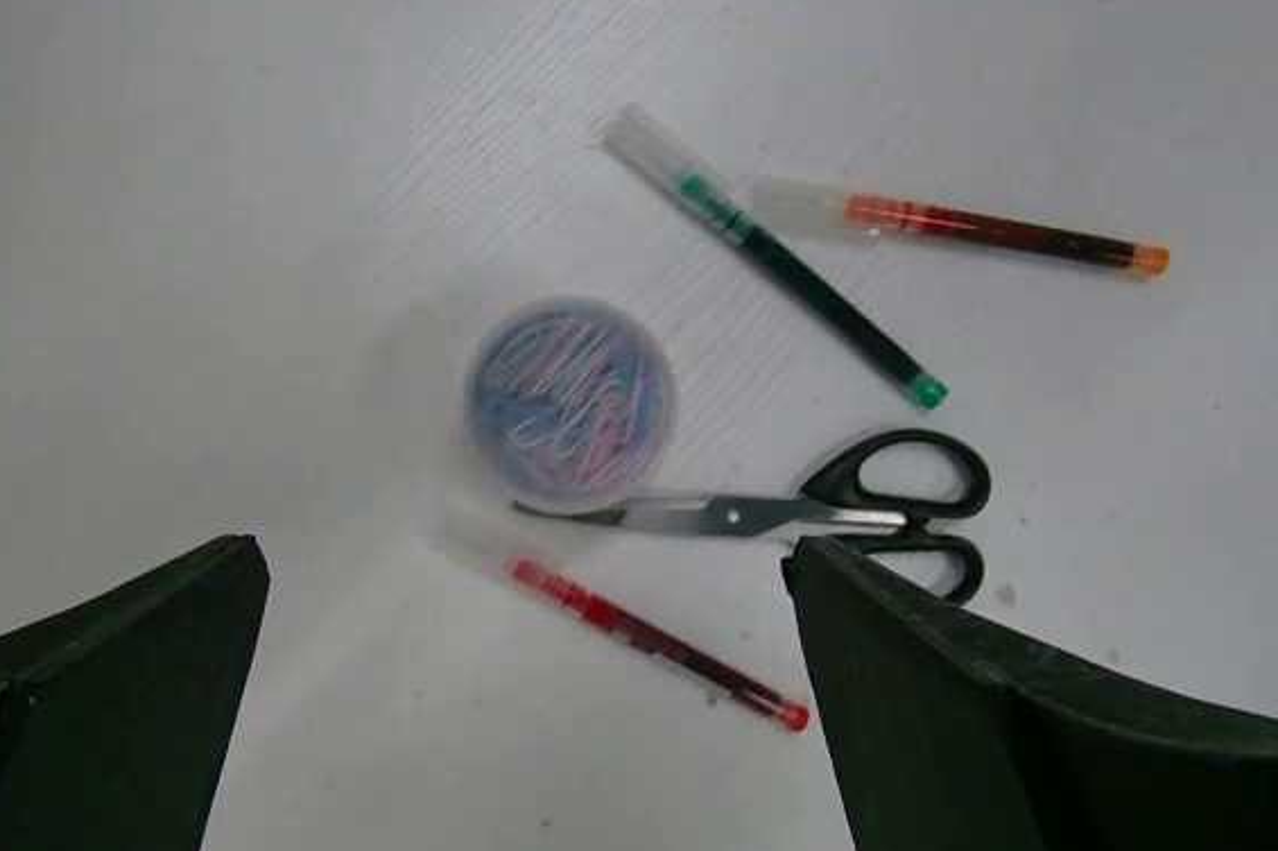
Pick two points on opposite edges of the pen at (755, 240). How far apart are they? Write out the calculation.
Real size ~ 13.9 cm
Opposite edges: (614, 119), (941, 399)
Apparent size = sqrt((941 - 614)**2 + (399 - 119)**2) = 430 px
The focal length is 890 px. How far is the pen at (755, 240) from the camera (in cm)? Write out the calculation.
Distance from the camera = focal length * real size / apparent size = 890 * 13.9 / 430 = 28.8 cm
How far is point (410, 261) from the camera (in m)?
0.282
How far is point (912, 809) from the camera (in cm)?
10.0
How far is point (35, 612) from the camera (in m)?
0.284
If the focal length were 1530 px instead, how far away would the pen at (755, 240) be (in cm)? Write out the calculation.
Distance from the camera = focal length * real size / apparent size = 1530 * 13.9 / 430 = 49.5 cm
